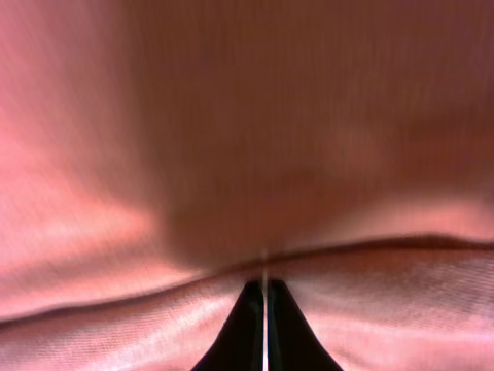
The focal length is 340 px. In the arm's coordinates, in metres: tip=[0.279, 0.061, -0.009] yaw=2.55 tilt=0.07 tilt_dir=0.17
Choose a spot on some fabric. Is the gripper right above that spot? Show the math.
Fabric: at (186, 140)
Spot straight below the gripper: (263, 290)
Error right in the image: about -0.018 m
Error up in the image: about 0.047 m
Image right, in the arm's axes = (cos(yaw), sin(yaw)) = (cos(2.55), sin(2.55)) = (-0.830, 0.558)
Image up, in the arm's axes = (-sin(yaw), cos(yaw)) = (-0.558, -0.830)
Move = error right * image right + error up * image up = -0.018 * (-0.830, 0.558) + 0.047 * (-0.558, -0.830) = (-0.011, -0.049) m
New position = tip + move = (0.279, 0.061) + (-0.011, -0.049) = (0.268, 0.012) m
Distance to move = sqrt((-0.011)^2 + (-0.049)^2) = 0.050 m
Lined up (within 0.02 m)? 0.050 >= 0.02, so no
